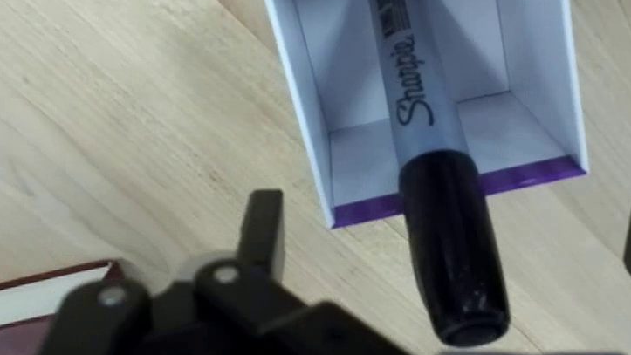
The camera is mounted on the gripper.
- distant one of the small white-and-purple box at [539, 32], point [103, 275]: point [103, 275]
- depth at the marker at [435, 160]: 7 in
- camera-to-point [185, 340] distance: 4 in
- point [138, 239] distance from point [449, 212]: 7 in
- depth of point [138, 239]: 11 in
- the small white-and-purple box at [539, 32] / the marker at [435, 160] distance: 2 in
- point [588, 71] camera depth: 10 in
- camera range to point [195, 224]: 11 in
